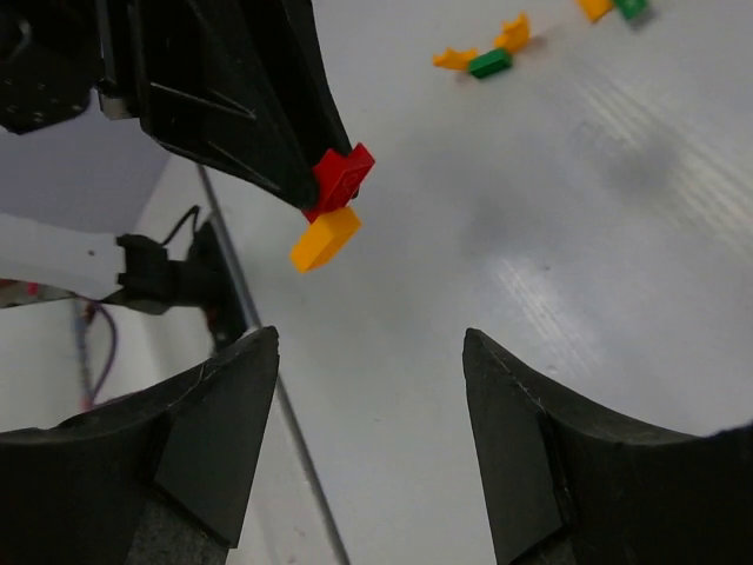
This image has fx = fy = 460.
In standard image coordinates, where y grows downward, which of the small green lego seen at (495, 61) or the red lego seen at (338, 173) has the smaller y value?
the small green lego
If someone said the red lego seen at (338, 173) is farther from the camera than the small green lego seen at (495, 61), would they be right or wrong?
wrong
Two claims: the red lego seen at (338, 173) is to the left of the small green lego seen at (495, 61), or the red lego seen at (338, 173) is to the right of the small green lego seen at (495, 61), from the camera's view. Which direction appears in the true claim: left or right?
left
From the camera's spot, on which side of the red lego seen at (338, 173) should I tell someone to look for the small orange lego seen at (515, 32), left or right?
right
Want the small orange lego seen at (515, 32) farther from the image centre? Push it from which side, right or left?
left
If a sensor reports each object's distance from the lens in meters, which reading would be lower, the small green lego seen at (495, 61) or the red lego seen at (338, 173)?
the red lego
